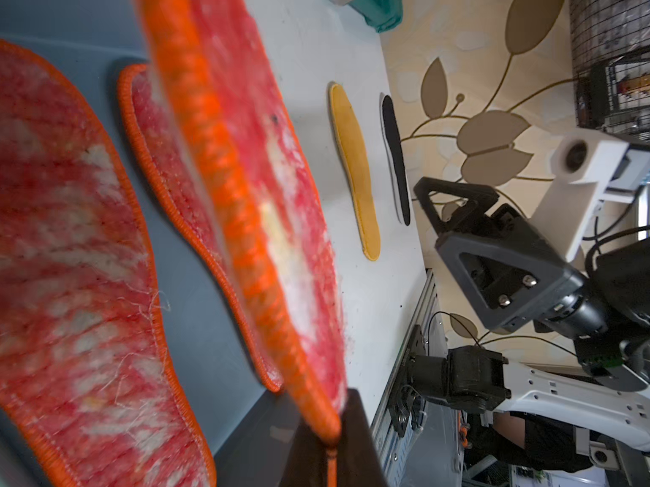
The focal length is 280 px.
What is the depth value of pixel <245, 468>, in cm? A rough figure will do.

~19 cm.

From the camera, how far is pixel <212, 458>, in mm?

~174 mm.

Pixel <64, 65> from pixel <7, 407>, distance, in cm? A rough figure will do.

~14 cm.

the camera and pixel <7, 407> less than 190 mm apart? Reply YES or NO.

YES.

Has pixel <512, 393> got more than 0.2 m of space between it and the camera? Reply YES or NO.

YES.

